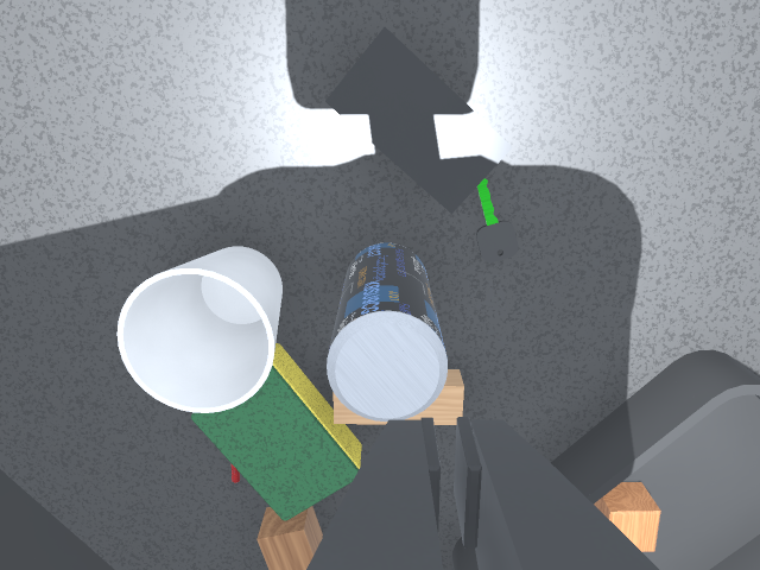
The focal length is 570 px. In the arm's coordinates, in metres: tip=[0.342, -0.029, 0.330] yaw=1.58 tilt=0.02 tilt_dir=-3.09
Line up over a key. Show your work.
Key: pixel (494, 232)
Spot straight below the gripper: (401, 200)
Offset right in the picture ≈ 0.059 m
Offset up in the picture ≈ -0.020 m
Picture right, in the arm's axes = (cos(yaw), sin(yaw)) = (cos(1.58), sin(1.58)) = (-0.009, 1.000)
Picture up, in the arm's axes = (-sin(yaw), cos(yaw)) = (-1.000, -0.009)
Move = offset right · picture right + offset up · picture up = 0.059 · (-0.009, 1.000) + (-0.020) · (-1.000, -0.009) = (0.019, 0.059) m
Goal = tip + move = (0.342, -0.029) + (0.019, 0.059) = (0.361, 0.030) m
Distance to move = √(0.019² + 0.059²) = 0.062 m
Lined up already (within 0.02 m)? 0.062 ≥ 0.02, so no
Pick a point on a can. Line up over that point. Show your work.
Can: pixel (386, 337)
Spot straight below the gripper: (401, 200)
Offset right in the picture ≈ -0.009 m
Offset up in the picture ≈ -0.037 m
Picture right, in the arm's axes = (cos(yaw), sin(yaw)) = (cos(1.58), sin(1.58)) = (-0.009, 1.000)
Picture up, in the arm's axes = (-sin(yaw), cos(yaw)) = (-1.000, -0.009)
Move = offset right · picture right + offset up · picture up = -0.009 · (-0.009, 1.000) + (-0.037) · (-1.000, -0.009) = (0.037, -0.009) m
Goal = tip + move = (0.342, -0.029) + (0.037, -0.009) = (0.379, -0.038) m
Distance to move = √(0.037² + (-0.009)²) = 0.038 m
Lined up already (within 0.02 m)? 0.038 ≥ 0.02, so no
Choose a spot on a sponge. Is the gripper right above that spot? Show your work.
Sponge: pixel (285, 441)
Spot straight below the gripper: (401, 200)
Offset right in the picture ≈ -0.074 m
Offset up in the picture ≈ -0.149 m
Picture right, in the arm's axes = (cos(yaw), sin(yaw)) = (cos(1.58), sin(1.58)) = (-0.009, 1.000)
Picture up, in the arm's axes = (-sin(yaw), cos(yaw)) = (-1.000, -0.009)
Move = offset right · picture right + offset up · picture up = -0.074 · (-0.009, 1.000) + (-0.149) · (-1.000, -0.009) = (0.150, -0.073) m
Goal = tip + move = (0.342, -0.029) + (0.150, -0.073) = (0.492, -0.102) m
Distance to move = √(0.150² + (-0.073)²) = 0.167 m
Lined up (within 0.02 m)? 0.167 ≥ 0.02, so no
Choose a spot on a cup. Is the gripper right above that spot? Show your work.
Cup: pixel (203, 330)
Spot straight below the gripper: (401, 200)
Offset right in the picture ≈ -0.124 m
Offset up in the picture ≈ -0.078 m
Picture right, in the arm's axes = (cos(yaw), sin(yaw)) = (cos(1.58), sin(1.58)) = (-0.009, 1.000)
Picture up, in the arm's axes = (-sin(yaw), cos(yaw)) = (-1.000, -0.009)
Move = offset right · picture right + offset up · picture up = -0.124 · (-0.009, 1.000) + (-0.078) · (-1.000, -0.009) = (0.079, -0.123) m
Goal = tip + move = (0.342, -0.029) + (0.079, -0.123) = (0.421, -0.152) m
Distance to move = √(0.079² + (-0.123)²) = 0.146 m
Lined up (within 0.02 m)? 0.146 ≥ 0.02, so no
